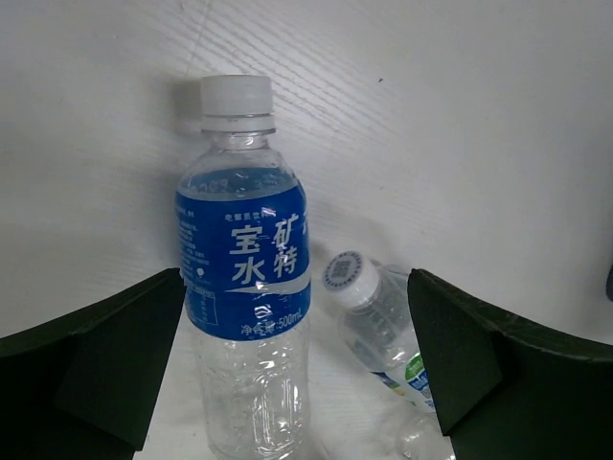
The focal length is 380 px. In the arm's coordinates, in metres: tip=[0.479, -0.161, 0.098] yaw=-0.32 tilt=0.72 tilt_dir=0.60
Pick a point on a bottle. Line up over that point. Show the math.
Bottle: at (241, 201)
Going straight down, the gripper lands at: (281, 264)
Gap right in the image ≈ -0.014 m
Gap up in the image ≈ 0.029 m
Image right, in the arm's axes = (cos(yaw), sin(yaw)) = (cos(-0.32), sin(-0.32)) = (0.949, -0.315)
Image up, in the arm's axes = (-sin(yaw), cos(yaw)) = (0.315, 0.949)
Move = gap right × image right + gap up × image up = -0.014 × (0.949, -0.315) + 0.029 × (0.315, 0.949) = (-0.004, 0.032) m
New position = tip + move = (0.479, -0.161) + (-0.004, 0.032) = (0.475, -0.129) m
Length of the move = √((-0.004)² + 0.032²) = 0.032 m
Already lined up (within 0.02 m)? 0.032 ≥ 0.02, so no
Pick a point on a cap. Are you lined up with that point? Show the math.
Cap: at (237, 101)
Going straight down, the gripper lands at: (281, 264)
Gap right in the image ≈ -0.008 m
Gap up in the image ≈ 0.067 m
Image right, in the arm's axes = (cos(yaw), sin(yaw)) = (cos(-0.32), sin(-0.32)) = (0.949, -0.315)
Image up, in the arm's axes = (-sin(yaw), cos(yaw)) = (0.315, 0.949)
Move = gap right × image right + gap up × image up = -0.008 × (0.949, -0.315) + 0.067 × (0.315, 0.949) = (0.014, 0.066) m
New position = tip + move = (0.479, -0.161) + (0.014, 0.066) = (0.493, -0.095) m
Length of the move = √(0.014² + 0.066²) = 0.067 m
Lined up (within 0.02 m)? 0.067 ≥ 0.02, so no
